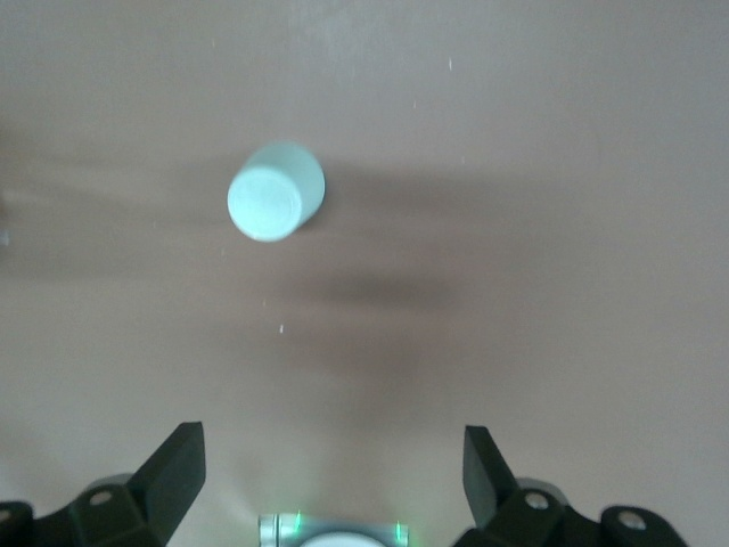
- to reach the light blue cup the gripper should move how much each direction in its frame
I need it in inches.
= left by 2.1, up by 4.0, forward by 6.8
